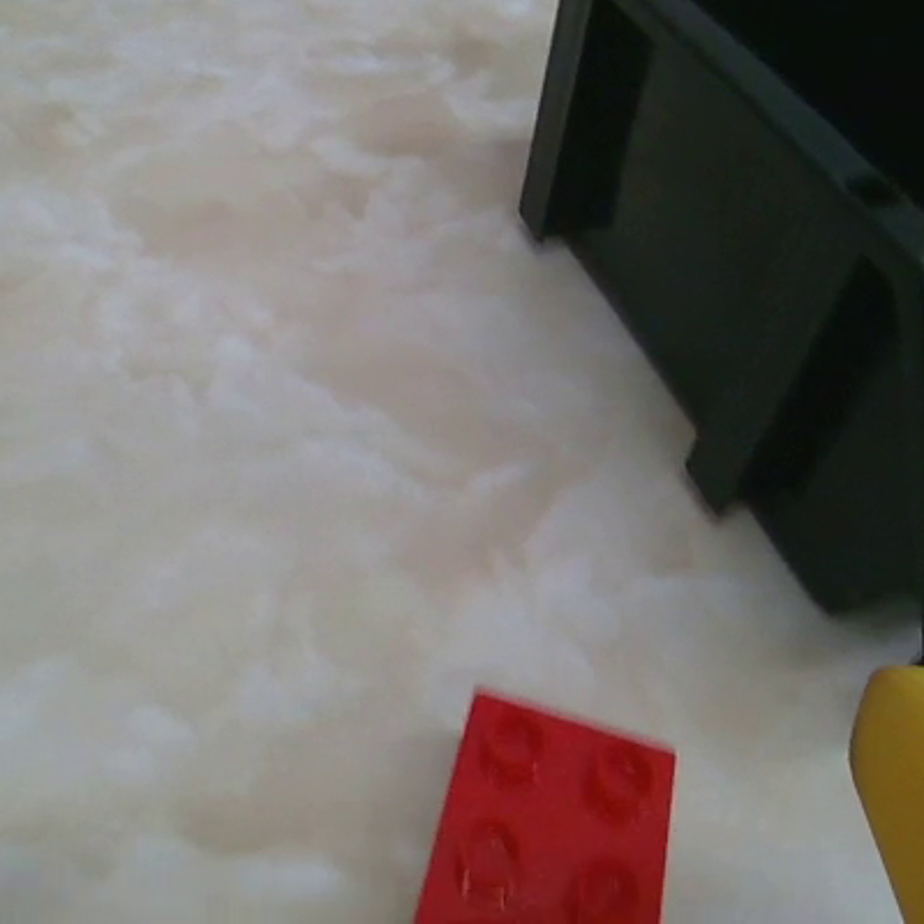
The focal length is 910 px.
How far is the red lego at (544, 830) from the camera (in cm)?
12.7
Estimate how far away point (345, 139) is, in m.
0.277
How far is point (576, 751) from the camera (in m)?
0.135
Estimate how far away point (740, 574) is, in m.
0.180
